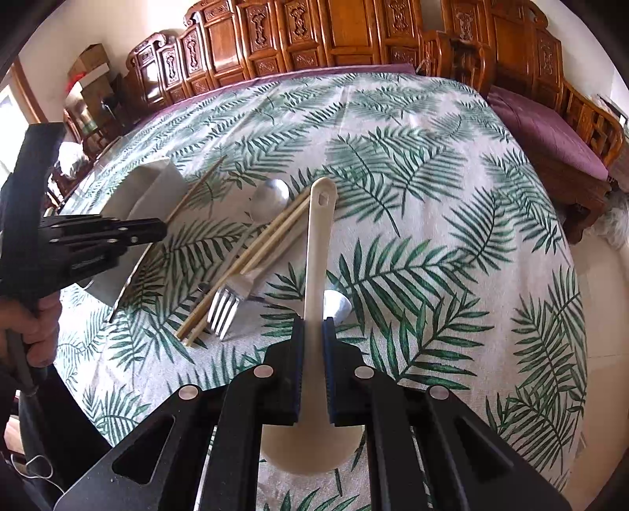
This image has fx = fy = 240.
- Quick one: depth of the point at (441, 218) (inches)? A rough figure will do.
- approximately 8 inches
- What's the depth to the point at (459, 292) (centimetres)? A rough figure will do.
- approximately 16 centimetres
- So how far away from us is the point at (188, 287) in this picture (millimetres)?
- approximately 214 millimetres
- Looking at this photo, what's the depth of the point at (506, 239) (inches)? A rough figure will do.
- approximately 7 inches
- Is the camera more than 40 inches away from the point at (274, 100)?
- no
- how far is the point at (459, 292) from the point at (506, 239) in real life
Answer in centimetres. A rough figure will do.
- approximately 9 centimetres
